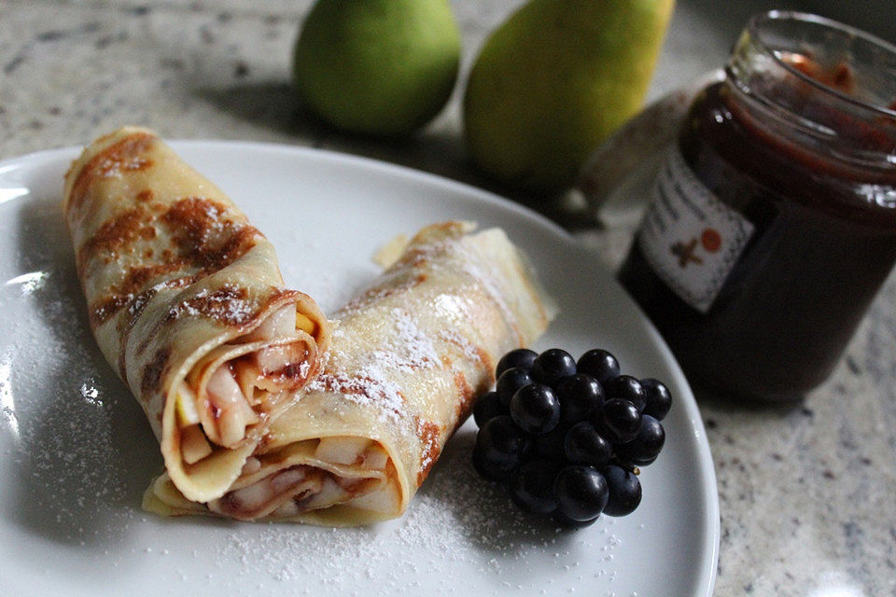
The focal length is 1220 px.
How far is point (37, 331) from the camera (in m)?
0.36
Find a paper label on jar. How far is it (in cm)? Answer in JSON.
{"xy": [690, 235], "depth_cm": 41.2}
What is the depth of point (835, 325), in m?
0.40
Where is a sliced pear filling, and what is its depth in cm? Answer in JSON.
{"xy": [312, 482], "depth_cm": 32.9}
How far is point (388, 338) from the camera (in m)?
0.36
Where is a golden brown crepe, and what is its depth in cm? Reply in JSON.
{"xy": [387, 387], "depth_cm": 34.2}
